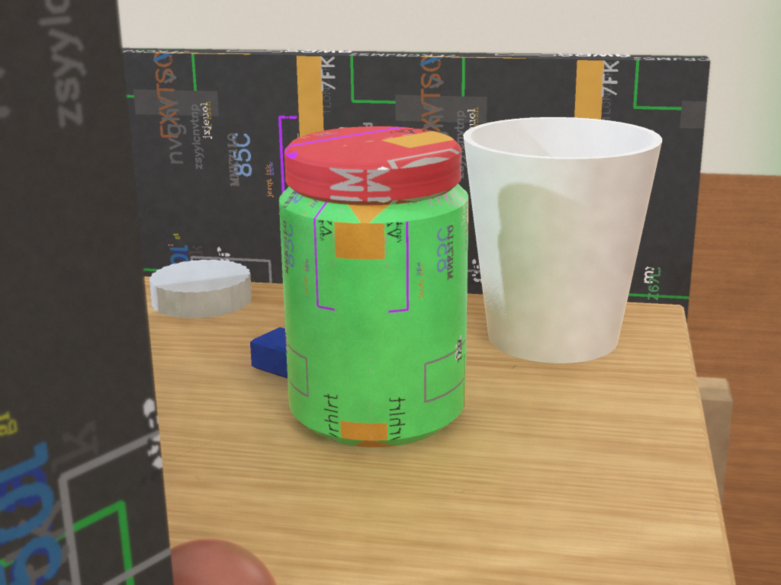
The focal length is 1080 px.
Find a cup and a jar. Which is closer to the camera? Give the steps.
Cup: at (558, 230), depth ≈ 44.6 cm
Jar: at (374, 283), depth ≈ 37.7 cm
Comparison: 37.7 < 44.6
Closer to the camera: jar
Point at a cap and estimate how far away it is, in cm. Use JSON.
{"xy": [200, 289], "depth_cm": 53.1}
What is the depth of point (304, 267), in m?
0.385
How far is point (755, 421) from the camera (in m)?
2.419
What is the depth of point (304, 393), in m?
0.405
